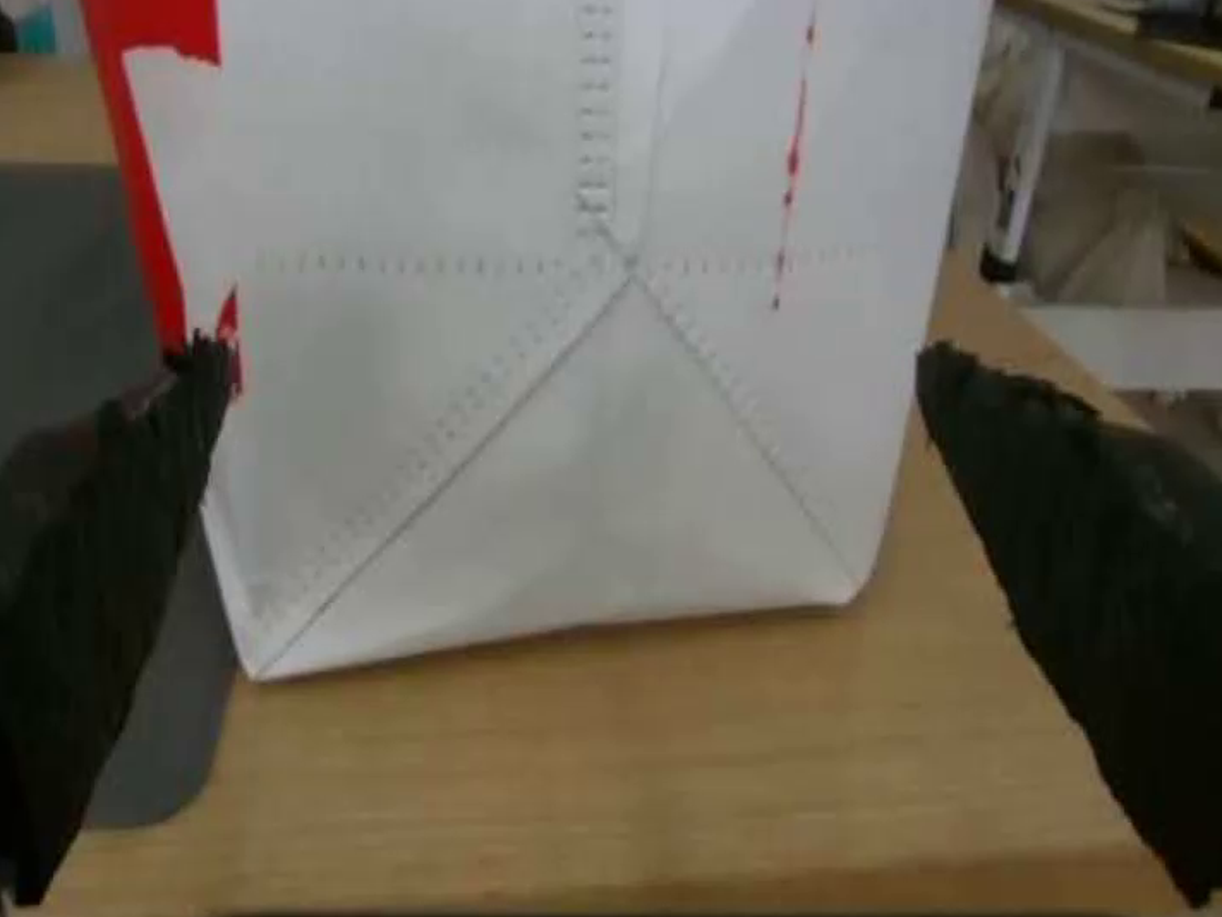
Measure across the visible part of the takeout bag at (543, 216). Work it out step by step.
Actual size ≈ 21.1 cm
Edge pixels: (163, 216), (948, 216)
Size in the image = 948 - 163 = 785 px
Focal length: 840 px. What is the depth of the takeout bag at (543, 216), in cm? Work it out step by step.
Distance = focal length × actual size / size in the image = 840 × 21.1 / 785 = 22.6 cm
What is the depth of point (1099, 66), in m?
1.262
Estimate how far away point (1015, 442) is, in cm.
10.3
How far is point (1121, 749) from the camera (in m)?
0.089
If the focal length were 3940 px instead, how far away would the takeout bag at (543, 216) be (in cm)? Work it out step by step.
Distance = focal length × actual size / size in the image = 3940 × 21.1 / 785 = 105.9 cm
